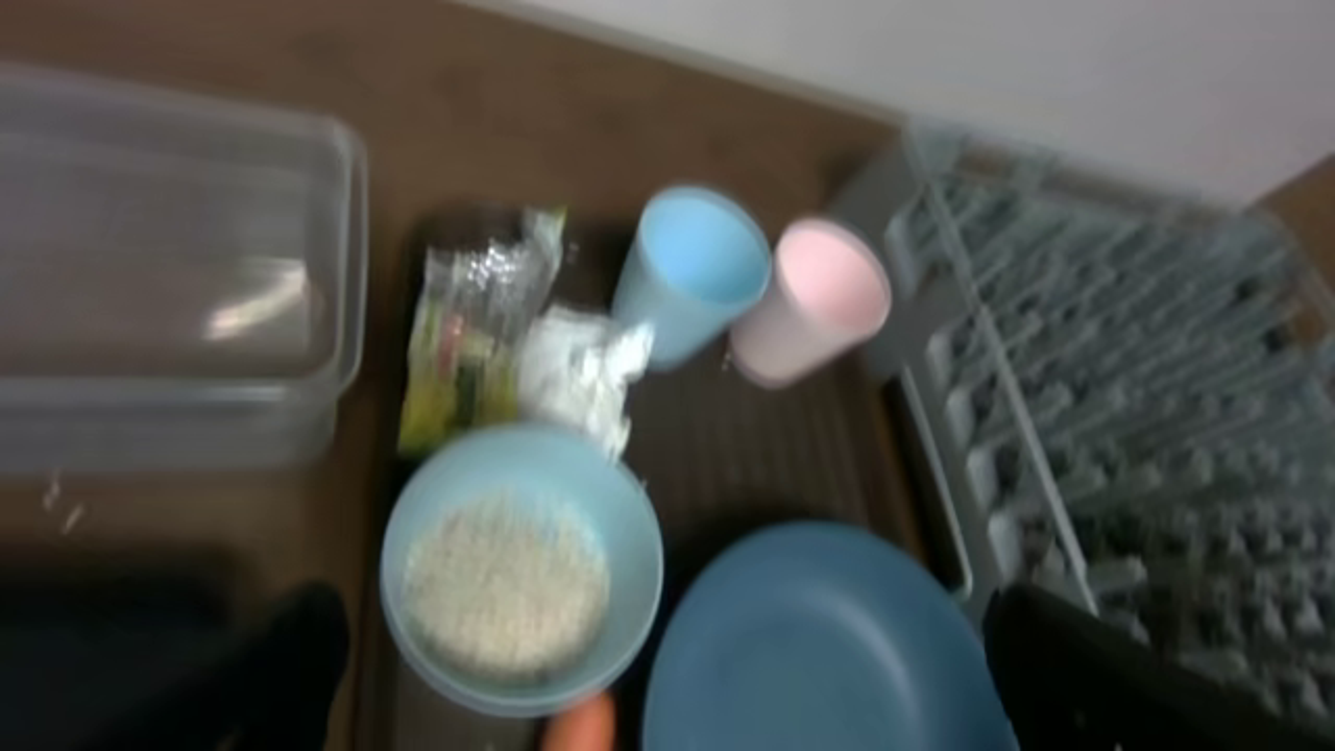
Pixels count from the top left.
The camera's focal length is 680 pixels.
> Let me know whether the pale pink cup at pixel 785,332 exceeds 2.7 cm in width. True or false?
true
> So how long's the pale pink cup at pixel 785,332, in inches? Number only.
4.3
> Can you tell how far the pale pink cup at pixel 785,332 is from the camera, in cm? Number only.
38.8
